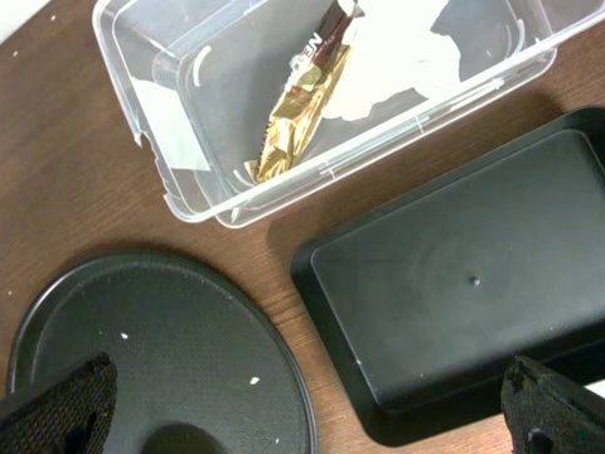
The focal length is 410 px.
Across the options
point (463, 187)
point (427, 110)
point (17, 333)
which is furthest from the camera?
point (17, 333)

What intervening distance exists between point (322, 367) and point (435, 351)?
105 millimetres

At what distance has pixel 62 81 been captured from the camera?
0.444m

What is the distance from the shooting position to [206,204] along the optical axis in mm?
329

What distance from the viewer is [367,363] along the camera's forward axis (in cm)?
37.4

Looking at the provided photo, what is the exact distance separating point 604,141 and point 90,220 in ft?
1.591

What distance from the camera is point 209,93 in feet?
1.293

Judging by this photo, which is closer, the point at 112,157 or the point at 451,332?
the point at 451,332

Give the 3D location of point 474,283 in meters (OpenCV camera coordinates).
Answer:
(0.146, 0.047, 0.344)

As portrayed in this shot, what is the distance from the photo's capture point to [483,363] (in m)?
0.347

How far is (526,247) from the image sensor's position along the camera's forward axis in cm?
33.2

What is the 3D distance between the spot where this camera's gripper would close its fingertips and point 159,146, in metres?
0.259

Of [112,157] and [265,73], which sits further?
[112,157]

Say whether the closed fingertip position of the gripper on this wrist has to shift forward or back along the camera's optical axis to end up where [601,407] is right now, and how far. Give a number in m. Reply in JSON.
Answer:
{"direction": "back", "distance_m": 0.028}

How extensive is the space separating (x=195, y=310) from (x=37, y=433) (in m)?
0.353

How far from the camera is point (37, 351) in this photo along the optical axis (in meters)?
0.467

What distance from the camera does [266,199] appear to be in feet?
1.260

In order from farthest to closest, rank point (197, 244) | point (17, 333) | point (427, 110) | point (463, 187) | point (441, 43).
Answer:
point (17, 333) > point (197, 244) > point (463, 187) > point (441, 43) > point (427, 110)

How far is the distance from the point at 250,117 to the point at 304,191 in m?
0.087

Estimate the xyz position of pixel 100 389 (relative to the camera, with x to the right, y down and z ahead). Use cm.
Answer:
(-4.4, 3.5, 8.9)

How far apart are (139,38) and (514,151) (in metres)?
0.325

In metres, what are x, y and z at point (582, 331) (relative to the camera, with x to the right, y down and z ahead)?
(0.226, 0.084, 0.325)

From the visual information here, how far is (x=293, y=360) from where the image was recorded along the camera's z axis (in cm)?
38.6

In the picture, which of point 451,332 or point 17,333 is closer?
point 451,332

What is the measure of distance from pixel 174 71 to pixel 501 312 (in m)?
0.369

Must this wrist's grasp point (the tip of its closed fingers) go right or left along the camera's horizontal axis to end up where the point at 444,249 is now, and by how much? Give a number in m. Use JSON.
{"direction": "right", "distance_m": 0.121}

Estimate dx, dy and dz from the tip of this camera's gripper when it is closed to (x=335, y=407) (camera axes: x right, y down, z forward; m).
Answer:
(0.031, 0.136, 0.290)
